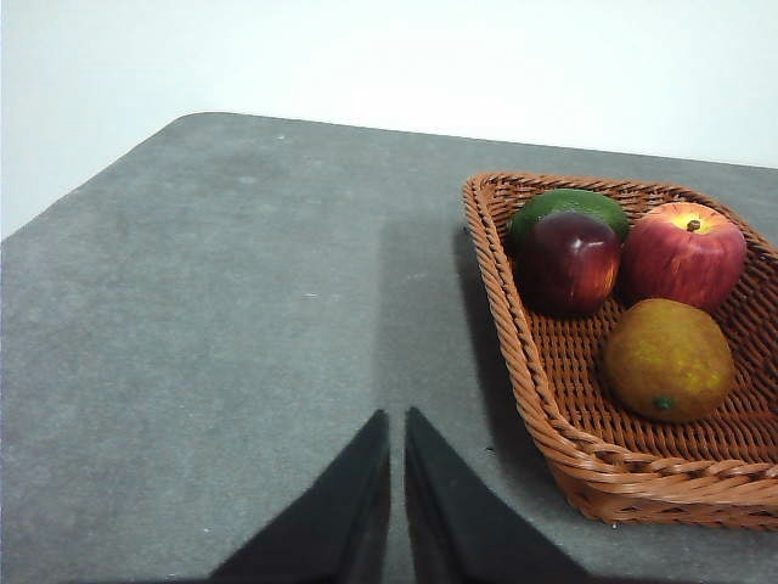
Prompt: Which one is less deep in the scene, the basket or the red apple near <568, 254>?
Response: the basket

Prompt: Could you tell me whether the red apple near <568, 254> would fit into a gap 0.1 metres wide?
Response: yep

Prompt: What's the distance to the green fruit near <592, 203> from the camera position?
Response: 0.389 metres

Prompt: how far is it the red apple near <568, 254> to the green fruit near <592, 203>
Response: 0.075 metres

